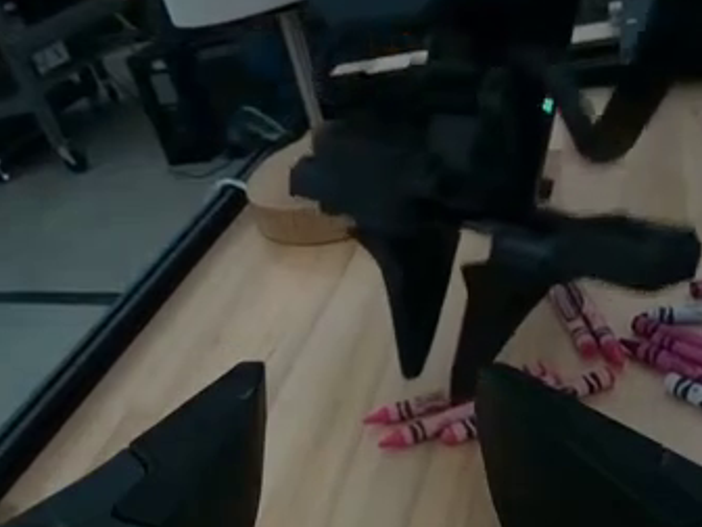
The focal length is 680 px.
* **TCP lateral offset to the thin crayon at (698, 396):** 15.5 centimetres to the right
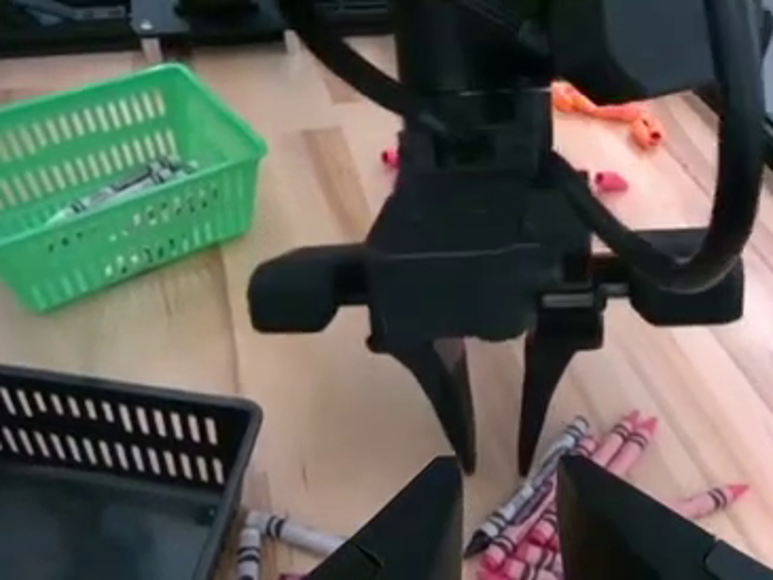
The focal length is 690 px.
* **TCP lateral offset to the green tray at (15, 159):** 25.9 centimetres to the left
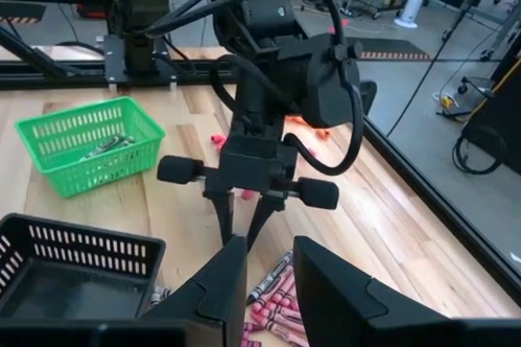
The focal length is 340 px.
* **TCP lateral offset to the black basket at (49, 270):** 20.5 centimetres to the left
